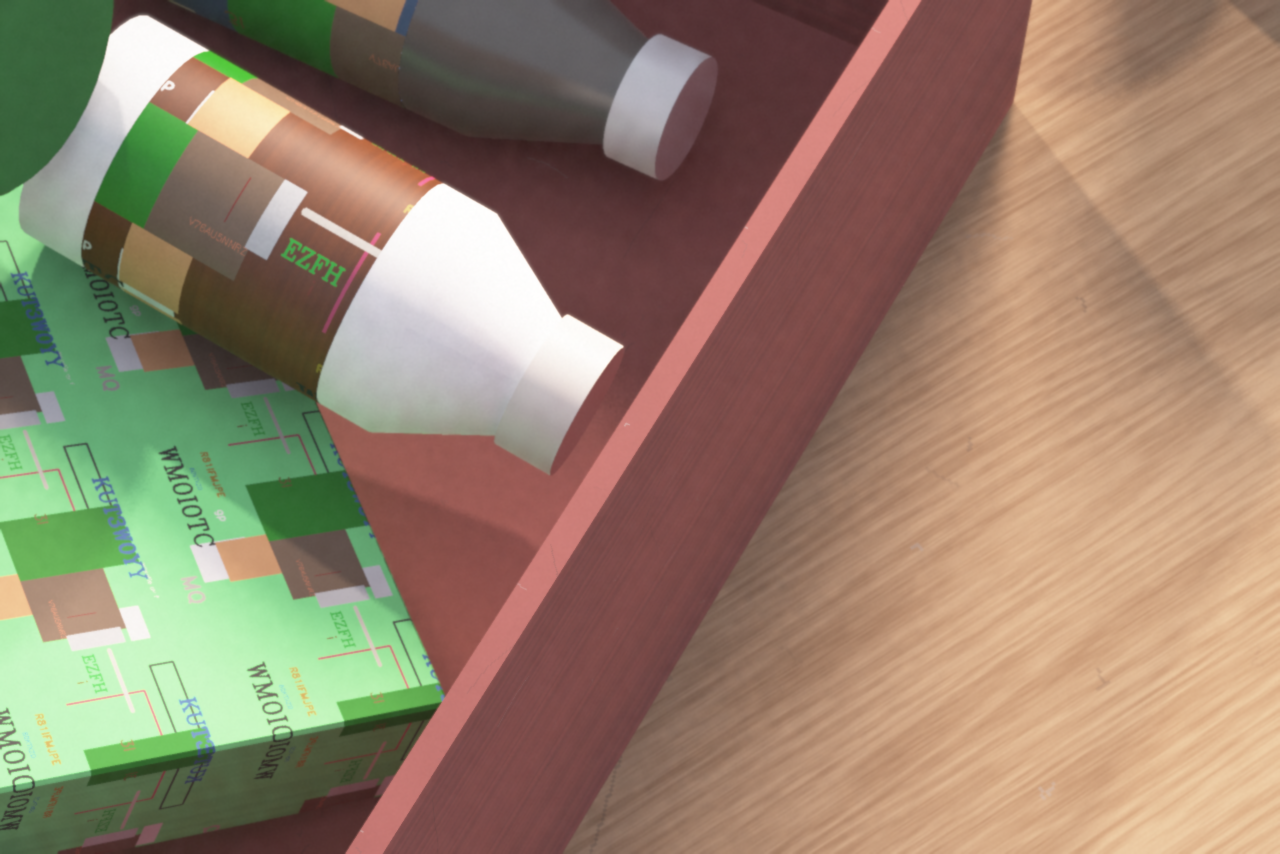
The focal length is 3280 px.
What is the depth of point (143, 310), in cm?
68.3
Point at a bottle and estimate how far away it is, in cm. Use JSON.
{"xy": [313, 254], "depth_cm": 64.3}
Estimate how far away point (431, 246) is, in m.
0.65
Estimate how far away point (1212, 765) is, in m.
0.69
